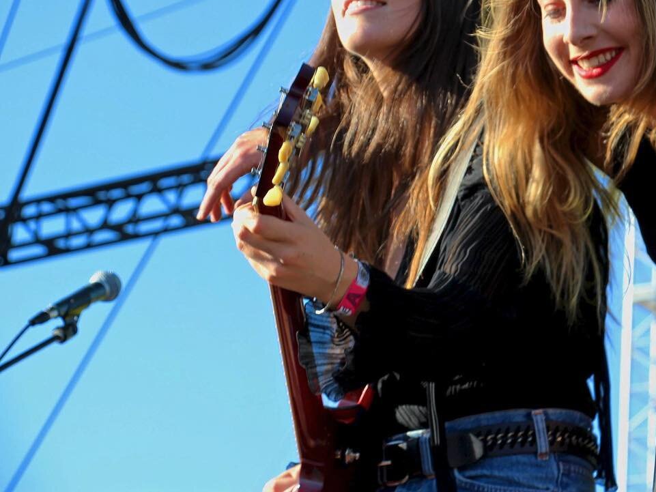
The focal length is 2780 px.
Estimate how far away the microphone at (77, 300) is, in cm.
636.5
